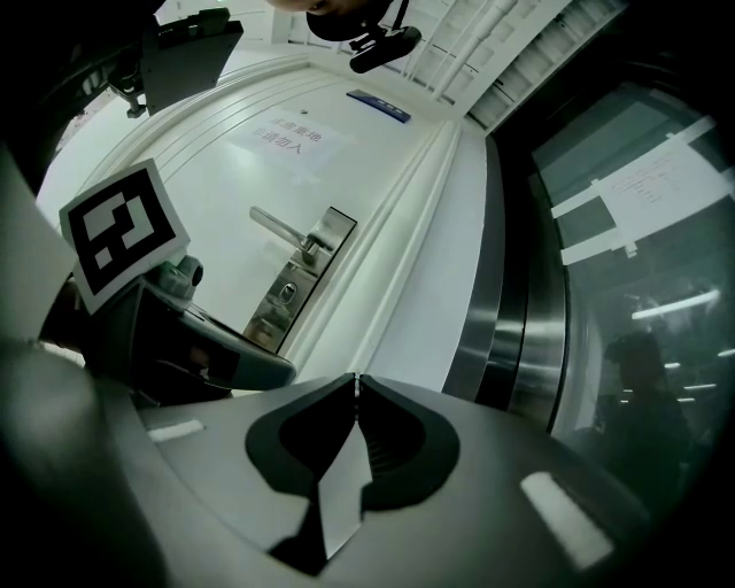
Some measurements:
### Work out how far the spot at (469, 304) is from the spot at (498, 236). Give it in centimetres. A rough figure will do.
Approximately 22 cm.

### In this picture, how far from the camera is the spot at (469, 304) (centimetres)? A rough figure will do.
Approximately 37 cm.

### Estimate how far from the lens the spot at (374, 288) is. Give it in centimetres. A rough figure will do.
Approximately 29 cm.

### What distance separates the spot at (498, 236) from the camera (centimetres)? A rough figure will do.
Approximately 39 cm.

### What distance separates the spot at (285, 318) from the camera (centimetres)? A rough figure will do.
Approximately 27 cm.

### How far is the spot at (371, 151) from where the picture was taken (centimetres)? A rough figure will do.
Approximately 43 cm.

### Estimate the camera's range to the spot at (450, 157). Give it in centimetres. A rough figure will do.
Approximately 47 cm.

